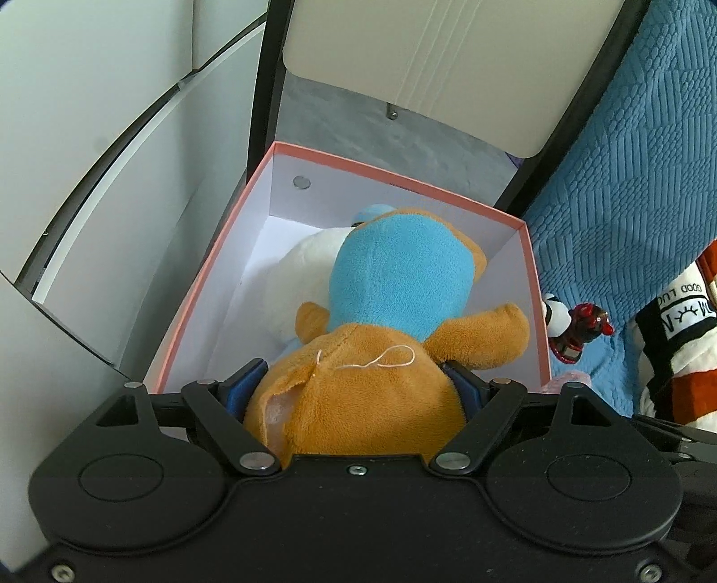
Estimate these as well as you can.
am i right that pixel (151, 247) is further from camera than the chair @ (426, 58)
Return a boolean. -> True
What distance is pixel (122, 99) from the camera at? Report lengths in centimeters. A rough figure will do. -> ~25 cm
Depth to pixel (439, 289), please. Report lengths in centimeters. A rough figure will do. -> ~14 cm
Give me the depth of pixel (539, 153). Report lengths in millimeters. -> ~332 mm
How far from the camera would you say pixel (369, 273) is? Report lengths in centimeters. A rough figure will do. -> ~14 cm
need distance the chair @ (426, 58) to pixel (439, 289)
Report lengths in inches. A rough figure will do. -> ~10 in
